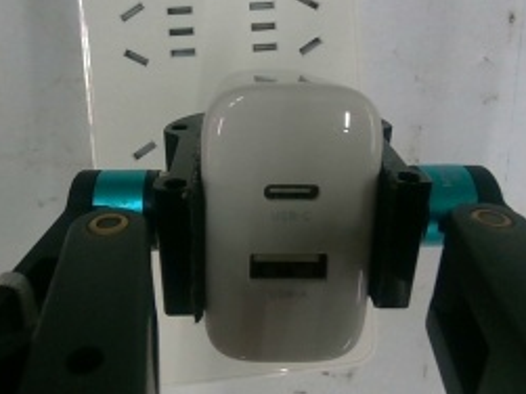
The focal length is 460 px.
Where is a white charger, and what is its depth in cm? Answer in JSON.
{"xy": [290, 141], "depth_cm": 8.5}
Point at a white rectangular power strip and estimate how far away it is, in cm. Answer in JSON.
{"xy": [216, 1], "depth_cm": 13.9}
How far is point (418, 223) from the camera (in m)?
0.082
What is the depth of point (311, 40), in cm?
14.2
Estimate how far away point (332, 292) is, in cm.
9.1
